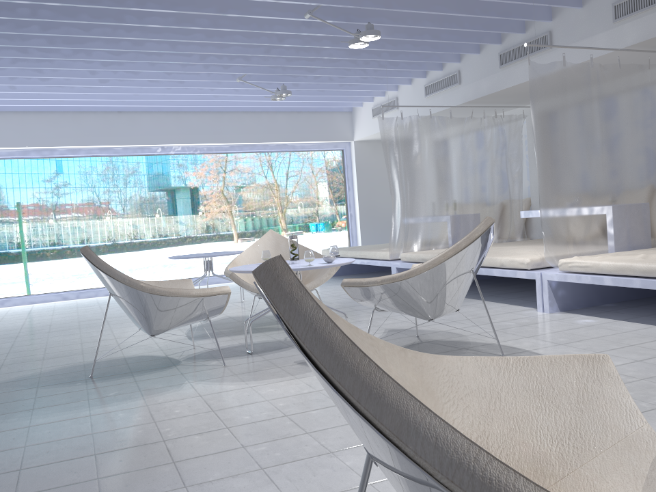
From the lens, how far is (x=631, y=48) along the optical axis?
4.92m

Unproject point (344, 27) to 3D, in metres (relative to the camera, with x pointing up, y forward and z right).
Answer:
(1.98, 5.48, 0.15)

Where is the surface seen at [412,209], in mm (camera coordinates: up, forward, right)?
(400, 6635, 922)

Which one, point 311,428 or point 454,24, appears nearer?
point 311,428

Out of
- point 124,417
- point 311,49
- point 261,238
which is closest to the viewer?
point 124,417

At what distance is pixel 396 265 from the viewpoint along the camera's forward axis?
6.45m

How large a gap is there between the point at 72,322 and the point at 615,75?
5.24 metres

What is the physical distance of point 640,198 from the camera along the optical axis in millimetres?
4886

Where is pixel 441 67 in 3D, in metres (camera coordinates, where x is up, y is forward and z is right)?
(2.10, 7.13, 1.33)

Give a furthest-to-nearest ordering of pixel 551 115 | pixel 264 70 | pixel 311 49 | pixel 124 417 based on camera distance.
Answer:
pixel 264 70 > pixel 311 49 > pixel 551 115 > pixel 124 417

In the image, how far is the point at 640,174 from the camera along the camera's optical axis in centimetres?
491

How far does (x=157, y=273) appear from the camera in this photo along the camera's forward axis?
10.0 meters

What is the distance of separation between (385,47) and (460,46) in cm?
91

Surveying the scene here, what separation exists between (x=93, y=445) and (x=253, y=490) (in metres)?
0.85

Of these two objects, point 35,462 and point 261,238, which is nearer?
point 35,462

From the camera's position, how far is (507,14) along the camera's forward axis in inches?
210

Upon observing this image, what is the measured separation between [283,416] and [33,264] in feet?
26.4

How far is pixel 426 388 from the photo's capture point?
119cm

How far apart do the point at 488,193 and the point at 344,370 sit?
6.66 m

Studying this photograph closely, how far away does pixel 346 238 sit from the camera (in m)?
11.4

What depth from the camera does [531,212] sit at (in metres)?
5.67

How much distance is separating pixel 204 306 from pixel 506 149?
4.78 m

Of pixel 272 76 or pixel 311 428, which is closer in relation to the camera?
pixel 311 428
